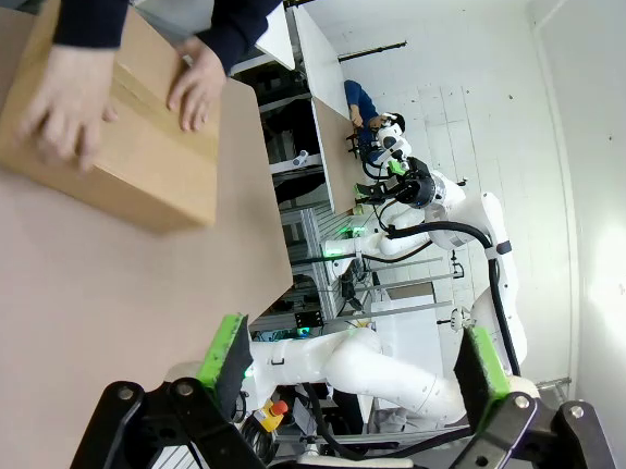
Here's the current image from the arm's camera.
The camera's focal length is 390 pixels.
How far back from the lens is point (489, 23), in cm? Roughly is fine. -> About 289 centimetres
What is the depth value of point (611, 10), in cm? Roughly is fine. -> About 157 centimetres
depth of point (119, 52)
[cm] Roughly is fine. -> About 43 centimetres
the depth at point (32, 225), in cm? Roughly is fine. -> About 39 centimetres
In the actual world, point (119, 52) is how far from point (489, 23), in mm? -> About 3447 millimetres
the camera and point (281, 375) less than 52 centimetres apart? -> No
